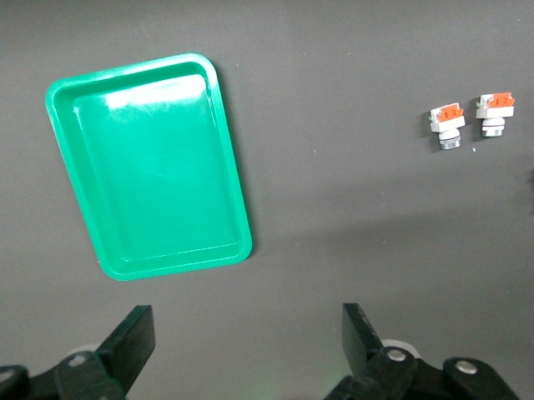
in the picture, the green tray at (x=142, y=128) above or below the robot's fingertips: Above.
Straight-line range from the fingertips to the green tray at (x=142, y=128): 0.44 m.
